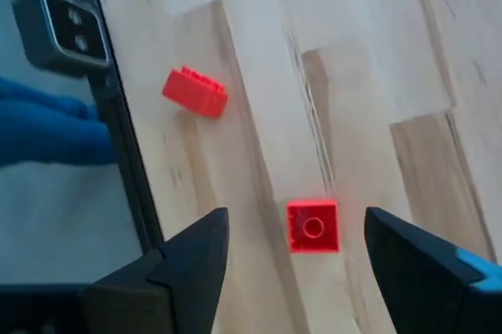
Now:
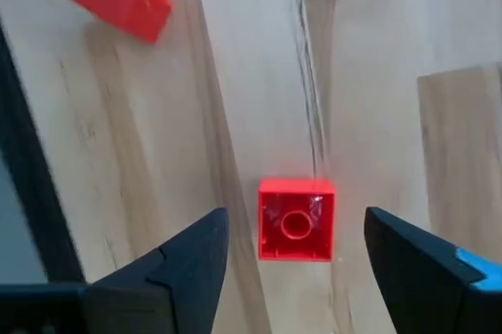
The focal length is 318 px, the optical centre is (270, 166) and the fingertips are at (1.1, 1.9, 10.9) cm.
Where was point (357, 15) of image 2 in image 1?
[343, 88]
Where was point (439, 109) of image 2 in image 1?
[407, 144]
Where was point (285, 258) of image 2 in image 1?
[307, 251]
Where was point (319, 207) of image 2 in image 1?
[328, 215]
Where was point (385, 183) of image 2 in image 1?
[376, 197]
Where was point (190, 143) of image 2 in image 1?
[242, 179]
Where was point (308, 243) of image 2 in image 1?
[322, 240]
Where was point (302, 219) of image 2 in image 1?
[317, 223]
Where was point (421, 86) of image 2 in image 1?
[392, 130]
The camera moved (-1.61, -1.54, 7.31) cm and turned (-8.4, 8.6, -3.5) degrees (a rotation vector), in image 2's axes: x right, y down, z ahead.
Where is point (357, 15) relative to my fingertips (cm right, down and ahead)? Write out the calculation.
Match in image 1: (343, 88)
Lens distortion: small
Corrected for the turn = (343, 88) rotated by (8.4, -8.6, 3.5) degrees = (302, 42)
Shift in x = 302 - 357 = -55 px
Pixels from centre = 302 - 270 = 32 px
Depth = (focal length * move right - pixels from centre * move ahead) / shift = (318 * (-1.61) - 32 * 7.31) / (-55) = (-511.98 - 233.92) / (-55) = -745.9 / (-55) = 13.6 cm
Right of the camera = (x - centre x) * depth / focal length = (357 - 270) * 13.6 / 318 = 3.7 cm
Down from the camera = (y - centre y) * depth / focal length = (15 - 166) * 13.6 / 318 = -6.5 cm
Offset = (right, down, depth) - fingertips = (3.7, -6.5, 13.6) - (1.1, 1.9, 10.9) = (2.6, -8.4, 2.7) cm
Between the fingers? no
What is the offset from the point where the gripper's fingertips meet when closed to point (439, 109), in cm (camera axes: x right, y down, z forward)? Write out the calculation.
Match in image 1: (407, 144)
Lens distortion: small
Corrected for the turn = (407, 144) rotated by (8.4, -8.6, 3.5) degrees = (358, 105)
Shift in x = 358 - 439 = -81 px
Pixels from centre = 358 - 270 = 88 px
Depth = (focal length * move right - pixels from centre * move ahead) / shift = (318 * (-1.61) - 88 * 7.31) / (-81) = (-511.98 - 643.28) / (-81) = -1155.26 / (-81) = 14.3 cm
Right of the camera = (x - centre x) * depth / focal length = (439 - 270) * 14.3 / 318 = 7.6 cm
Down from the camera = (y - centre y) * depth / focal length = (109 - 166) * 14.3 / 318 = -2.6 cm
Offset = (right, down, depth) - fingertips = (7.6, -2.6, 14.3) - (1.1, 1.9, 10.9) = (6.5, -4.5, 3.4) cm
Between the fingers? no
